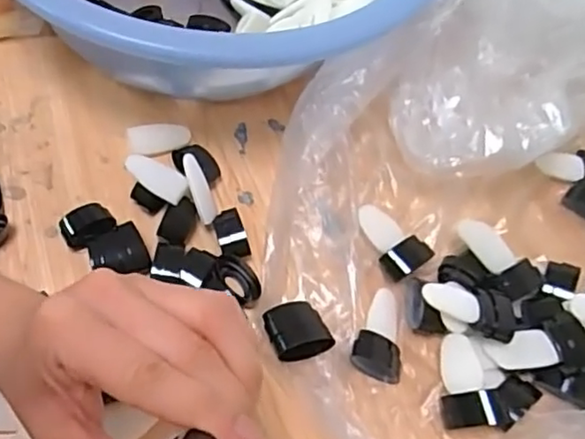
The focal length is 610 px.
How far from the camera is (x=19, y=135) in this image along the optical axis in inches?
16.09

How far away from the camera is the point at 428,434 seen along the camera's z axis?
0.379m

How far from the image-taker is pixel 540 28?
43.3cm

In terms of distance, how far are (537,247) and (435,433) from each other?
16.2 centimetres

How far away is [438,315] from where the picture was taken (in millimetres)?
389

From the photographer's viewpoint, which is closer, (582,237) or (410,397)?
(410,397)

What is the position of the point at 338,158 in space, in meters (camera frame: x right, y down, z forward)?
(0.027, -0.042, 0.426)

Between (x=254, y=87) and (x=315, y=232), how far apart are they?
0.111 metres

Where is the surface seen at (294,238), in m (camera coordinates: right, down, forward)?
(-0.002, 0.012, 0.411)

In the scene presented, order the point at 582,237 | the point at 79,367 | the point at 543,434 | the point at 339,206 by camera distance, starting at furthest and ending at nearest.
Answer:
1. the point at 582,237
2. the point at 339,206
3. the point at 543,434
4. the point at 79,367

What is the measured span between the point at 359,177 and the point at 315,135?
0.071 meters

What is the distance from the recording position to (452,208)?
468 mm

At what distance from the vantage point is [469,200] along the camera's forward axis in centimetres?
47.3

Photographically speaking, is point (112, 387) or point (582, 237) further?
point (582, 237)

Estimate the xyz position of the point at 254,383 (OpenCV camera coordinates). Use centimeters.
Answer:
(-1.6, 5.9, 22.8)

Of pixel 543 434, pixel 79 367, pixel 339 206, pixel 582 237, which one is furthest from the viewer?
pixel 582 237

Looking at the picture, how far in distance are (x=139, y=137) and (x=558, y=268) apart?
288 mm

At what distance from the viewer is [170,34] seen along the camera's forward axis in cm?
33.5

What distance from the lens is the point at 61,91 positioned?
0.438m

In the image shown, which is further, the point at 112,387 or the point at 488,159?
the point at 488,159

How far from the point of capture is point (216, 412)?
205 millimetres

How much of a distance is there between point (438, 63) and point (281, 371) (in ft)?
0.786
